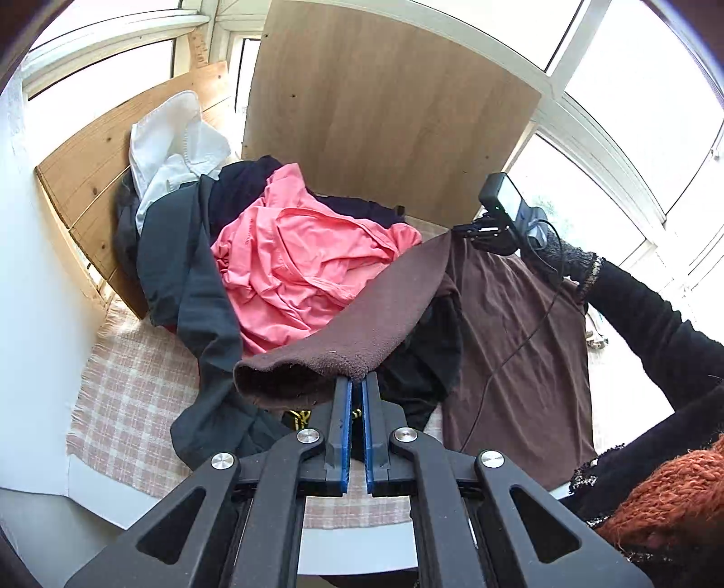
Query: How far is the large wooden board at pixel <385, 104> from the brown fleece garment at pixel <512, 344> in inches? Tell me briefly.
Result: Somewhere around 19.0 inches.
Query: Between the white garment at pixel <172, 140> and the brown fleece garment at pixel <512, 344>, how much farther out is the latter in inches? Tell me briefly.
Result: Depth difference is 6.7 inches.
Query: I need the actual distance from the spot at <327, 224> to the white garment at pixel <172, 140>, not the on-screen one. (Unit: inches) Tell me briefly.
Result: I get 10.2 inches.
Query: How far does the camera sit from the large wooden board at pixel <385, 104> in inches? Tell me briefly.
Result: About 15.5 inches from the camera.
Query: Nearer to camera: the spot at <306, 451>, or the spot at <433, 84>? Tell me briefly.
Result: the spot at <306, 451>
